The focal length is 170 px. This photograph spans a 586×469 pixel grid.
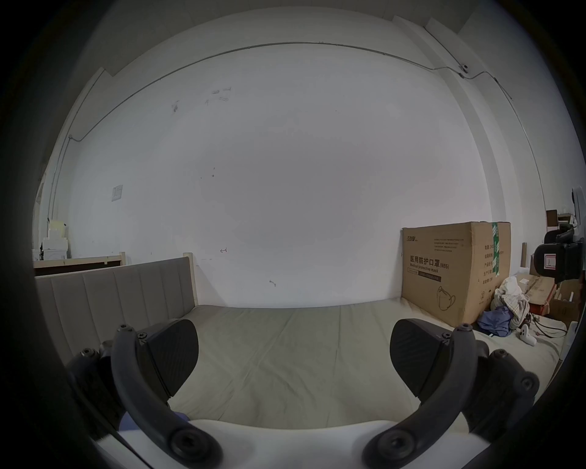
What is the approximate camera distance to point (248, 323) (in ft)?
2.766

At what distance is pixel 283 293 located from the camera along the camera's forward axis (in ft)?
3.639

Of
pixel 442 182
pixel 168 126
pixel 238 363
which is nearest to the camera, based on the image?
pixel 238 363

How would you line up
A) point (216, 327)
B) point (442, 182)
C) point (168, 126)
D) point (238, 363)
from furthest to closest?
1. point (168, 126)
2. point (442, 182)
3. point (216, 327)
4. point (238, 363)

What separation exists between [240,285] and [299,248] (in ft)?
1.577

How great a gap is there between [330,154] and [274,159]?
392mm

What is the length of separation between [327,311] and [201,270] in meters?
0.910

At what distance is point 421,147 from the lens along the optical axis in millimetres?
1090

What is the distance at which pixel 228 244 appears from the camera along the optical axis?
3.704ft

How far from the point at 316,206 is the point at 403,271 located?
2.571 ft

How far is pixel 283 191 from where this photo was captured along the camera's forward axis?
112.5 centimetres

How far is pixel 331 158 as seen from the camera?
1.118 m

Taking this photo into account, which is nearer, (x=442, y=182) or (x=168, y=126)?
(x=442, y=182)

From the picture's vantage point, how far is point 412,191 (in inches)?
43.03

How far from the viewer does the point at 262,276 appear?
3.665 feet

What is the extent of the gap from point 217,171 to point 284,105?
754mm

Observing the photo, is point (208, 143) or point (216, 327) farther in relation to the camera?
point (208, 143)

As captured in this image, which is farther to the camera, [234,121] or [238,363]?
[234,121]

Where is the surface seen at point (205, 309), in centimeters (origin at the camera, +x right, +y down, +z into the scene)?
(-59.9, 50.8, 101.5)

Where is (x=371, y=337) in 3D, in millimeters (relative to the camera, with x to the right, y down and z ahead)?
(346, 452, 627)

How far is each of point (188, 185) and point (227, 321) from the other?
101.5 cm

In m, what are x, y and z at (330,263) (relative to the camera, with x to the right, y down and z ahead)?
(0.245, 0.187, 1.107)

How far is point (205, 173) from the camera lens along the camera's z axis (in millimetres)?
1145
